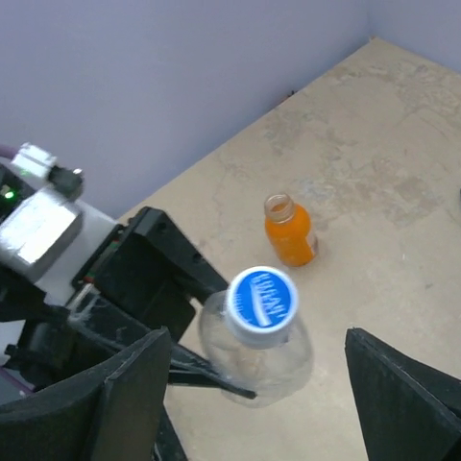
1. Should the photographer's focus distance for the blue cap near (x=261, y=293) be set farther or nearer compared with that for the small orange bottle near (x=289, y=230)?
nearer
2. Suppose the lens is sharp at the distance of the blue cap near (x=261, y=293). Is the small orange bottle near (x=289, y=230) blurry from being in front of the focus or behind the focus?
behind the focus
